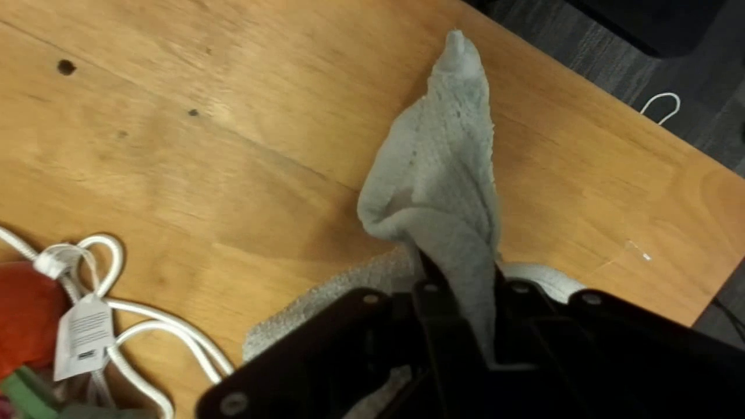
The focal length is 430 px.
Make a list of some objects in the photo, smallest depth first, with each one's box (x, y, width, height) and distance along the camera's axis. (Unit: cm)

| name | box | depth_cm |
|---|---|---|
| red plush toy | [0, 262, 68, 119] | 25.8 |
| white rope | [0, 226, 234, 193] | 27.5 |

